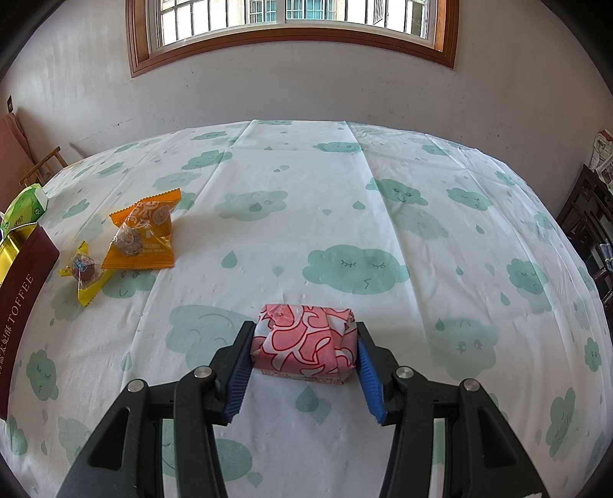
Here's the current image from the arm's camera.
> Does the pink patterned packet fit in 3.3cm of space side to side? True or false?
False
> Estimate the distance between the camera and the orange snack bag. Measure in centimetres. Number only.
15.0
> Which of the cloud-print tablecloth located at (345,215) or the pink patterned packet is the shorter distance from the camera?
pink patterned packet
